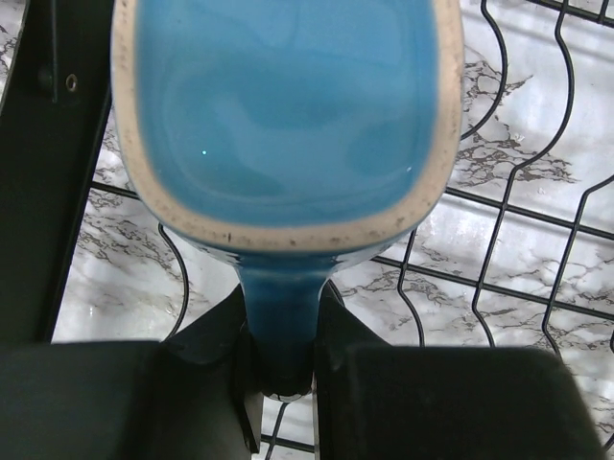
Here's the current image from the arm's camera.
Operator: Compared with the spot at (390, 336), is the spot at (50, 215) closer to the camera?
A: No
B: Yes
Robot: B
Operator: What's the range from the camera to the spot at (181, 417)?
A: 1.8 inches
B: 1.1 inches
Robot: A
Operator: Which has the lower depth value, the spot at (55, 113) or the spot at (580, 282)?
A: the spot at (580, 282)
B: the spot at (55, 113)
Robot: B
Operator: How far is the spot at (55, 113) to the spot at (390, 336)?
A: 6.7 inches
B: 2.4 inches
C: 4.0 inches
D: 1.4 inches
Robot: A
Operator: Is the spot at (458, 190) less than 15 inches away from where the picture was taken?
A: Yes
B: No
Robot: A
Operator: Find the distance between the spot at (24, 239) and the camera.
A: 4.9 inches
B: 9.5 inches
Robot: A
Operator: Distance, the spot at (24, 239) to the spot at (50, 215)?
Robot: 0.5 inches
